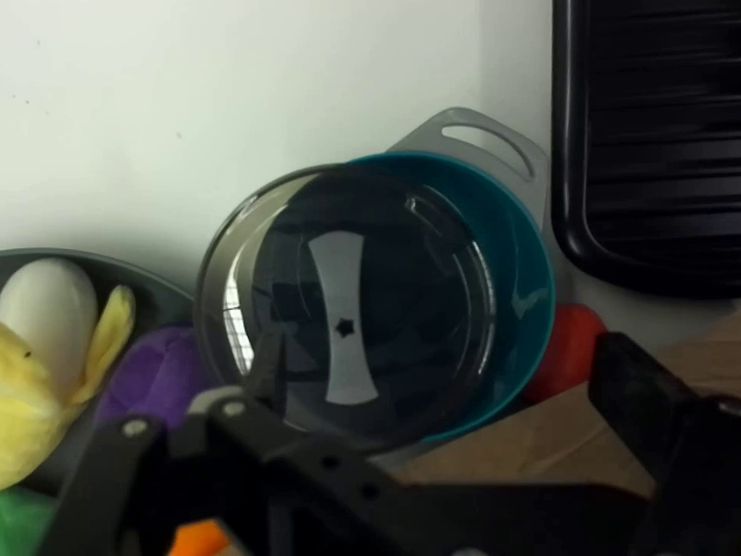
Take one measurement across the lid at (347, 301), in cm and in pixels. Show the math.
Physical span ≈ 10.9 cm
Edge pixels: (207, 255), (489, 349)
Span in the image = √((489 - 207)² + (349 - 255)²) = 297 px
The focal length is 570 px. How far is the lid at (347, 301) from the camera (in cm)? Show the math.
Distance from the camera = focal length × physical span / span in the image = 570 × 10.9 / 297 = 20.9 cm
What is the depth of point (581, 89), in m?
0.249
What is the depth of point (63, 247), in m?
0.302
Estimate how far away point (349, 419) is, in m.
0.205
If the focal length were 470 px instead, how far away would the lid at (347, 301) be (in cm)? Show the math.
Distance from the camera = focal length × physical span / span in the image = 470 × 10.9 / 297 = 17.2 cm
